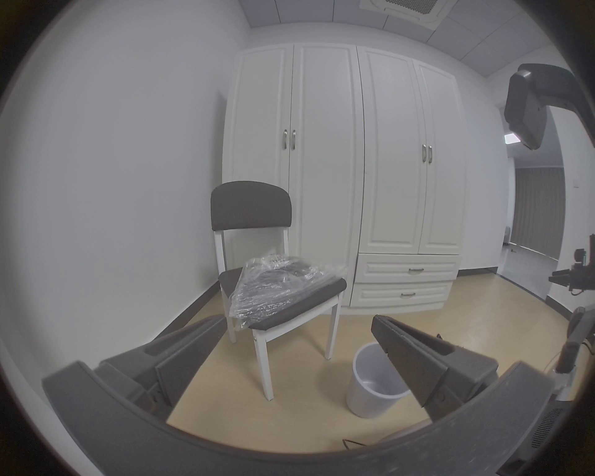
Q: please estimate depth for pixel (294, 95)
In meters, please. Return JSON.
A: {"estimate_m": 0.709}
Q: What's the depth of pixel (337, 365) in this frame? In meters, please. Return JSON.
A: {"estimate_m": 0.617}
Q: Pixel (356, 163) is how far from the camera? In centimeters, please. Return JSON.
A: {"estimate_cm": 77.0}
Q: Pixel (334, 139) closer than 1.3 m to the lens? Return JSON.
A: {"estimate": true}
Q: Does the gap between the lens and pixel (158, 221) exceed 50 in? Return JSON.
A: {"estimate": false}
